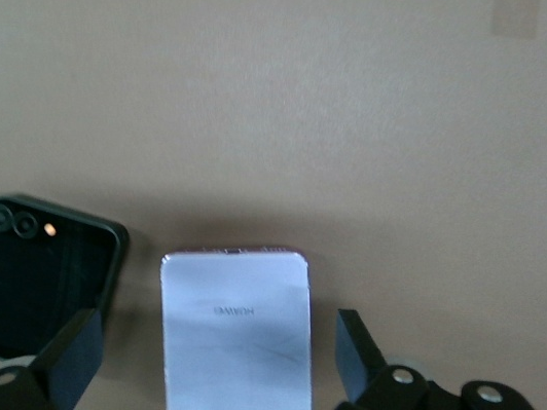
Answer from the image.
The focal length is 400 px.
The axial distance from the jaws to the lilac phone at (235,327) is 0.026 m.
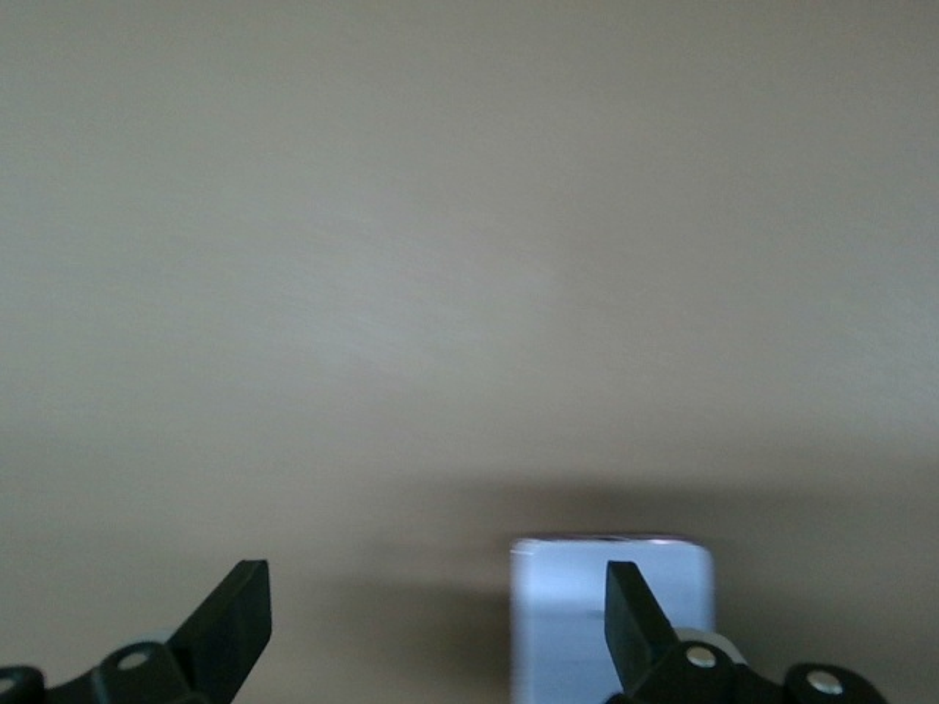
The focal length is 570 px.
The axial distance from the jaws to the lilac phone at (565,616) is 0.032 m.
